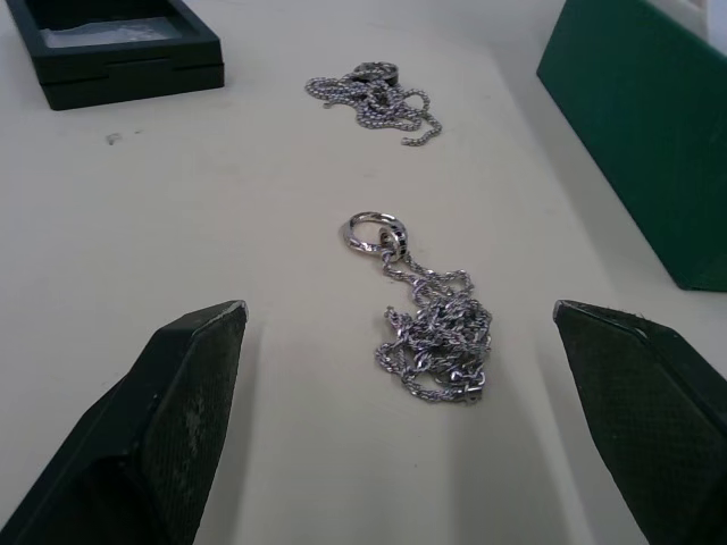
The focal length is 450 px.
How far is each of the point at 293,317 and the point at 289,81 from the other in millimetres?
141

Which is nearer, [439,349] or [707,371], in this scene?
[707,371]

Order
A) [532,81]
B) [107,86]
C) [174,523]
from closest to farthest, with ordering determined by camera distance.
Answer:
[174,523], [107,86], [532,81]

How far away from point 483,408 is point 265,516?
0.180 ft

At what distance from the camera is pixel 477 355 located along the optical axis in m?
0.115

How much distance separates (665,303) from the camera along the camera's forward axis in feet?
0.465

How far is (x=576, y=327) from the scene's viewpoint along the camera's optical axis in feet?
0.306

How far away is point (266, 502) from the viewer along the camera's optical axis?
88 millimetres

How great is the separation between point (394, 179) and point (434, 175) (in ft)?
0.056

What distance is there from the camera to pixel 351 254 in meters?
0.139

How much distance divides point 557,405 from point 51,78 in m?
0.198

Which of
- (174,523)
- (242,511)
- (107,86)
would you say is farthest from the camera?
(107,86)

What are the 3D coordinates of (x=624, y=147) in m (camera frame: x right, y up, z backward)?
(0.103, 0.049, -0.176)

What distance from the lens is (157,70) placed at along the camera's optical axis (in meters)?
0.178

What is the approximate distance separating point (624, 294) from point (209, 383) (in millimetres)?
128

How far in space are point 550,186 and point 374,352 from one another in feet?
0.365

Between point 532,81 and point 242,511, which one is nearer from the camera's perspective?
point 242,511

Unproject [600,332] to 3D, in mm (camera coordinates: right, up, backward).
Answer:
(44, -11, -84)

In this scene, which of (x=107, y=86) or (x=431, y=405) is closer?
(x=431, y=405)

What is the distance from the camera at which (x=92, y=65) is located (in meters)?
0.164

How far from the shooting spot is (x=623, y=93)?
177 mm

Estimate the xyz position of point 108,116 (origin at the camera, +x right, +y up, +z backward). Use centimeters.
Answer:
(-10.0, 6.1, -17.4)

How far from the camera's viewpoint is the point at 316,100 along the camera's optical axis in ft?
0.672
